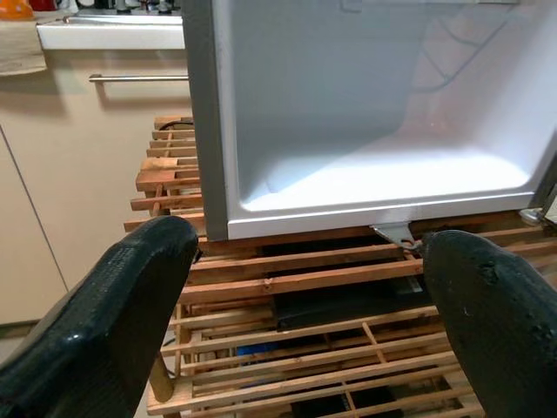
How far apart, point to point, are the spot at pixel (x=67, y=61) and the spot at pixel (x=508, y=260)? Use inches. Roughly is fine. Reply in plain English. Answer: A string stretched from the spot at pixel (x=67, y=61) to the spot at pixel (x=508, y=260) would measure 29 inches.
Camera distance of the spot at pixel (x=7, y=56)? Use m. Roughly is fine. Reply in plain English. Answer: Seen from the camera, the spot at pixel (x=7, y=56) lies at a depth of 0.57 meters.
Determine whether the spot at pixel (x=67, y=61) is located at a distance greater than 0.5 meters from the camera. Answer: Yep.
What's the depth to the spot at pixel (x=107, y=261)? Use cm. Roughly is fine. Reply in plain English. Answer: From the viewpoint of this photo, the spot at pixel (x=107, y=261) is 7 centimeters away.
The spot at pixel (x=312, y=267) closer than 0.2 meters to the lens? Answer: Nope.
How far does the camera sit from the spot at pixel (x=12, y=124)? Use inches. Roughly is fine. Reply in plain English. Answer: In camera coordinates, the spot at pixel (x=12, y=124) has a depth of 26 inches.
